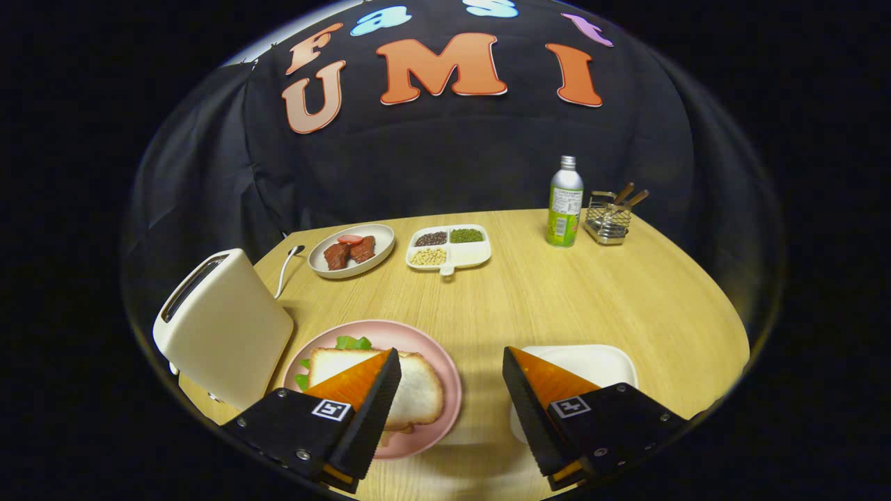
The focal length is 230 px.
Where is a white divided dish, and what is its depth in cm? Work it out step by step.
Position in the image: (449, 247)
Endpoints: (405, 255), (491, 245)
Size in pixels = √((491 − 405)² + (255 − 245)²) = 87 px
Real size ≈ 17.3 cm
Depth = focal length × real size ÷ size in pixels = 230 × 17.3 ÷ 87 = 45.7 cm
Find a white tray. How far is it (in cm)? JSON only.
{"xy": [598, 362], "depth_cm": 19.0}
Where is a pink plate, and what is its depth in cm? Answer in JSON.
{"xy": [446, 369], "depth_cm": 21.2}
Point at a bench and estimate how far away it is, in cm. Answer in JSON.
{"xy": [543, 299], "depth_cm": 32.1}
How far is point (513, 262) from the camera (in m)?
0.419
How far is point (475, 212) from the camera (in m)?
0.675
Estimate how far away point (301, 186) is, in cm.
74.6
